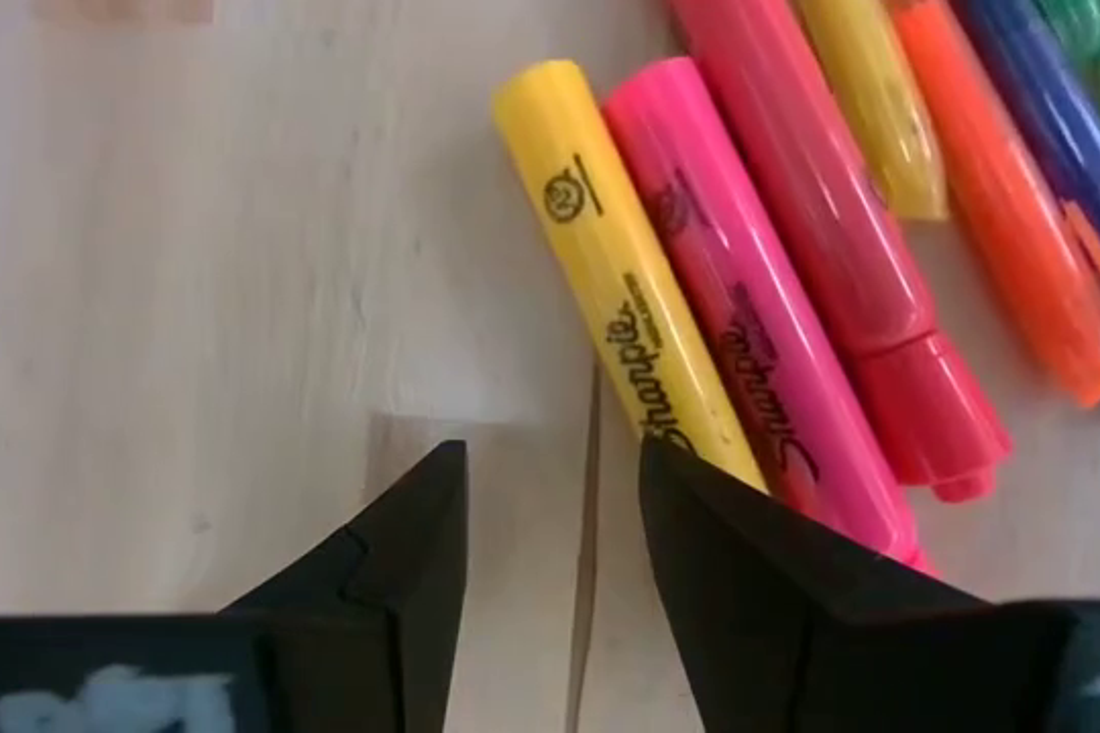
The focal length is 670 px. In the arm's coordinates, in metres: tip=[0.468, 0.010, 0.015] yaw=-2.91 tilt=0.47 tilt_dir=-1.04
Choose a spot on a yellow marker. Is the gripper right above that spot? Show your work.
Yellow marker: pixel (626, 316)
Going straight down, the gripper lands at: (571, 465)
Error right in the image ≈ 0.010 m
Error up in the image ≈ 0.026 m
Image right, in the arm's axes = (cos(yaw), sin(yaw)) = (cos(-2.91), sin(-2.91)) = (-0.973, -0.230)
Image up, in the arm's axes = (-sin(yaw), cos(yaw)) = (0.230, -0.973)
Move = error right · image right + error up · image up = 0.010 · (-0.973, -0.230) + 0.026 · (0.230, -0.973) = (-0.004, -0.028) m
New position = tip + move = (0.468, 0.010) + (-0.004, -0.028) = (0.464, -0.018) m
Distance to move = √((-0.004)² + (-0.028)²) = 0.028 m
Lined up (within 0.02 m)? 0.028 ≥ 0.02, so no
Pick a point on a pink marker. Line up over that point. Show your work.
Pink marker: pixel (734, 334)
Going straight down, the gripper lands at: (571, 465)
Error right in the image ≈ 0.028 m
Error up in the image ≈ 0.024 m
Image right, in the arm's axes = (cos(yaw), sin(yaw)) = (cos(-2.91), sin(-2.91)) = (-0.973, -0.230)
Image up, in the arm's axes = (-sin(yaw), cos(yaw)) = (0.230, -0.973)
Move = error right · image right + error up · image up = 0.028 · (-0.973, -0.230) + 0.024 · (0.230, -0.973) = (-0.022, -0.030) m
New position = tip + move = (0.468, 0.010) + (-0.022, -0.030) = (0.446, -0.020) m
Distance to move = √((-0.022)² + (-0.030)²) = 0.037 m
Already lined up (within 0.02 m)? 0.037 ≥ 0.02, so no
